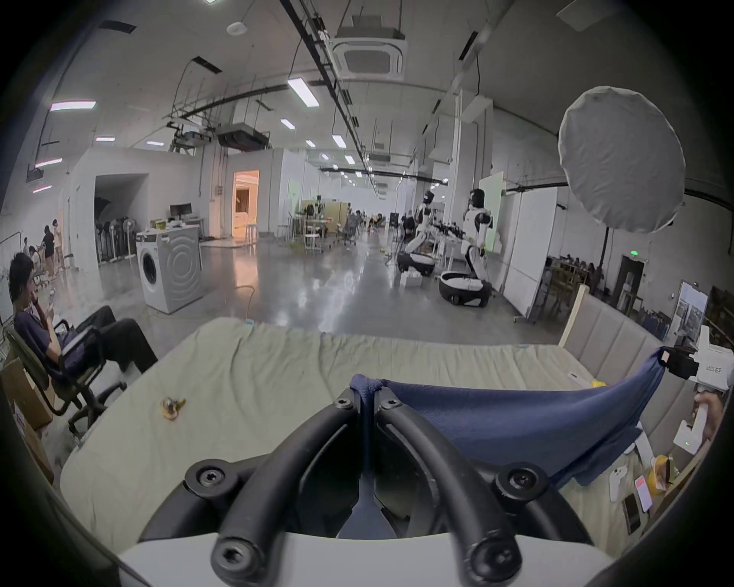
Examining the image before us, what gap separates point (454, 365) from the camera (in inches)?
31.82

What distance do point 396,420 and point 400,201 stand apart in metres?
7.186

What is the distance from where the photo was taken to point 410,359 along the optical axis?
83.5cm

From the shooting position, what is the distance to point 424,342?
961 mm

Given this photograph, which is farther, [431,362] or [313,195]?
[313,195]

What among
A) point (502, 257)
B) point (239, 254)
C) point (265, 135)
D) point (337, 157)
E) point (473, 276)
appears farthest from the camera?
point (337, 157)

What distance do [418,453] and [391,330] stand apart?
199.1 cm

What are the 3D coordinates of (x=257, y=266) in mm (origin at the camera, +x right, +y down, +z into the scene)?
(-1985, -520, 3615)

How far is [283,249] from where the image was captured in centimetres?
508.6

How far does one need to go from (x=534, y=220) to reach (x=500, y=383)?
2695 mm

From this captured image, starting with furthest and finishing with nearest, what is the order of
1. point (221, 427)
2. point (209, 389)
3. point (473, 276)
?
point (473, 276), point (209, 389), point (221, 427)

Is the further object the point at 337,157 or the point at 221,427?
the point at 337,157

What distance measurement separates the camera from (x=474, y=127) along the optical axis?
14.022ft

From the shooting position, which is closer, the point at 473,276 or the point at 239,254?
the point at 473,276

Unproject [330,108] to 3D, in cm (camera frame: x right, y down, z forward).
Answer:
(-107.2, -548.9, 481.8)

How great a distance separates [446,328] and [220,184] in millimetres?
7609

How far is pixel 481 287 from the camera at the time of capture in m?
2.573

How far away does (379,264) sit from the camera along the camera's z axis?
4.410 metres

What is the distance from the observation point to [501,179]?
9.322ft

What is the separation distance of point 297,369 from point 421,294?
8.338 ft

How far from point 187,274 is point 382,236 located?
5440 mm

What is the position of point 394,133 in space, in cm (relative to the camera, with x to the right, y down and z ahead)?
(95.0, -549.9, 608.7)

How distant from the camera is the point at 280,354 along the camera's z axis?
768mm
